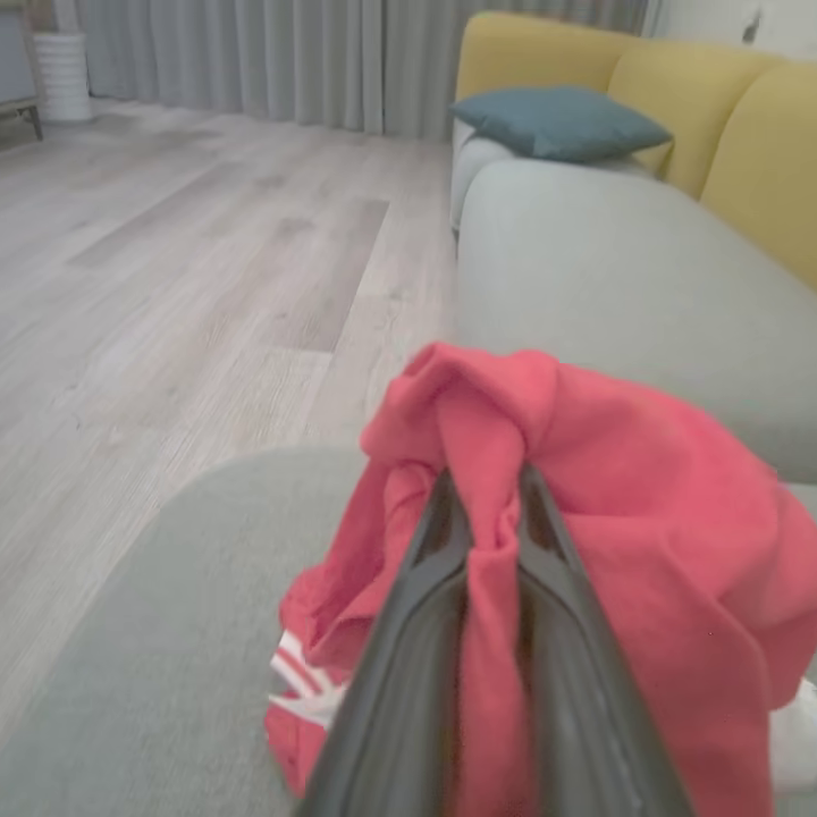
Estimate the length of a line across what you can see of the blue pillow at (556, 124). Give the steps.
True size: about 54.6 cm
Edge pixels: (468, 124), (657, 124)
Size in the image = 657 - 468 = 189 px
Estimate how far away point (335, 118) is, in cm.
323.7
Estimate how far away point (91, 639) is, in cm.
27.6
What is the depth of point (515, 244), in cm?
87.5
